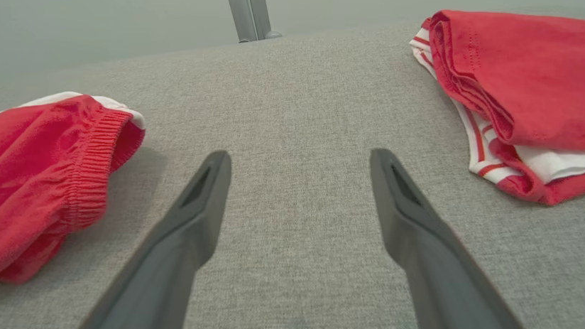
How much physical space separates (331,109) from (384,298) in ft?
0.469

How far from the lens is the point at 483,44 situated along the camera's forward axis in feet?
0.792

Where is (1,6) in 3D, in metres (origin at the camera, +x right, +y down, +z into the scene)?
(-0.613, -0.329, 0.680)

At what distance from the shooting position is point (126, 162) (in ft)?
0.825

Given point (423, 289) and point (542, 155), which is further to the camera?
point (542, 155)

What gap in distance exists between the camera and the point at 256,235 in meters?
0.195

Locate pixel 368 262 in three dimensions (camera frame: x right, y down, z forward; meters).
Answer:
(0.037, 0.048, 0.176)

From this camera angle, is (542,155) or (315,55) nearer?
(542,155)

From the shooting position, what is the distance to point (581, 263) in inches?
6.41

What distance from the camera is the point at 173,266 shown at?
7.3 centimetres

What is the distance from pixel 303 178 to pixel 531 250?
12.1 centimetres

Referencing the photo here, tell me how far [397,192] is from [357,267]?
0.096m

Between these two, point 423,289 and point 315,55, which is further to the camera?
point 315,55

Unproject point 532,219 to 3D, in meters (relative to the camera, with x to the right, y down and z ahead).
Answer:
(0.122, 0.028, 0.181)

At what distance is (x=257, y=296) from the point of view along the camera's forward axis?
172mm

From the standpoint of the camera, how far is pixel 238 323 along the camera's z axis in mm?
166

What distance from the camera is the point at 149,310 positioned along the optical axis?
6.4 centimetres

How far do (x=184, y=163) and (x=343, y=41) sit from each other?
0.221 meters

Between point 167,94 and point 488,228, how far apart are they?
0.899 feet

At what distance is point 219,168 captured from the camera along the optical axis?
9.8cm

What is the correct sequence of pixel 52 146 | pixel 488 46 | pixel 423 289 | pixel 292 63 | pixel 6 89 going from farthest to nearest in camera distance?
pixel 6 89 > pixel 292 63 > pixel 488 46 > pixel 52 146 > pixel 423 289

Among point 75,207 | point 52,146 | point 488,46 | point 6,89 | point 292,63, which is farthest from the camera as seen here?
point 6,89

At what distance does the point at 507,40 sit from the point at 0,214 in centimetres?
32.8
